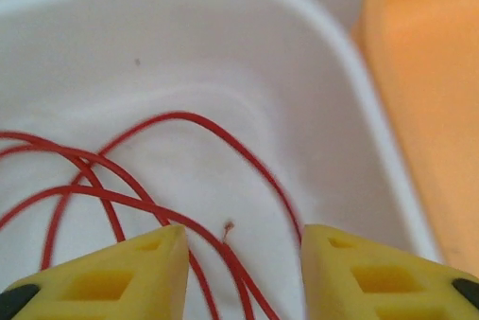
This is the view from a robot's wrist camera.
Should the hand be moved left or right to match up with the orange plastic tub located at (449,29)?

Right

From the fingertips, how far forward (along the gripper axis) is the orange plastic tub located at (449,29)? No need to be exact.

104 mm

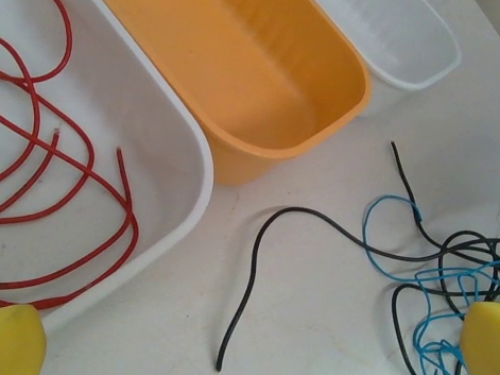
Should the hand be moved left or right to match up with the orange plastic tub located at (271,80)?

Right

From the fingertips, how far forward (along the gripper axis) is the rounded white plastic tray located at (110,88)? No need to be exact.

177 mm

